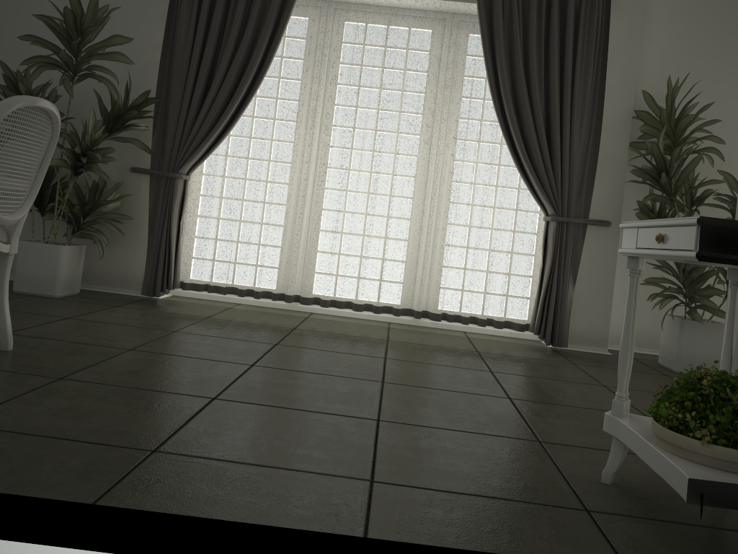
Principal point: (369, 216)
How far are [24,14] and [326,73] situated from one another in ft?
7.97

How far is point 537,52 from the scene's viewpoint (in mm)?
4591

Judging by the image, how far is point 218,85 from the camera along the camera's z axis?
15.1 feet

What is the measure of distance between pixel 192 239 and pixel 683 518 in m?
3.79

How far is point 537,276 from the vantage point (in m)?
4.72

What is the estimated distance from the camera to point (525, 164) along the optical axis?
176 inches

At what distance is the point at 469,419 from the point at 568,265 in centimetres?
230

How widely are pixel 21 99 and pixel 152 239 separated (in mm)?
2371

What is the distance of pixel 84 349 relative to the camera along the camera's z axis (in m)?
2.90

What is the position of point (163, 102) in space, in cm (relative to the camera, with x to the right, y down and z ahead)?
(-153, -85, 474)

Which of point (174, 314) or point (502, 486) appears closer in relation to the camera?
point (502, 486)

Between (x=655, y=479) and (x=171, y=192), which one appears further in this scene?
(x=171, y=192)

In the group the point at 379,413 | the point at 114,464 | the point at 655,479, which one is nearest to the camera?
the point at 114,464

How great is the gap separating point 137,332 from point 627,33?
3986mm

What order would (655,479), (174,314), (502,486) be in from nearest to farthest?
1. (502,486)
2. (655,479)
3. (174,314)

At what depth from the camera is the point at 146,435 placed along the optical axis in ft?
6.22

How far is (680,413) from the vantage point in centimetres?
163

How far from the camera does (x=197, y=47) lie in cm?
464

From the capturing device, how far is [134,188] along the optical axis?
16.1 ft

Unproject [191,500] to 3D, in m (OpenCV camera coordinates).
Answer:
(-0.42, 0.67, 1.50)

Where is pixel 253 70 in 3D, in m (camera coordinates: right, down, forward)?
(-0.84, -1.06, 4.60)

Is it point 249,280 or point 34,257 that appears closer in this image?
point 34,257

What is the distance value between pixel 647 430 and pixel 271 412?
48.5 inches
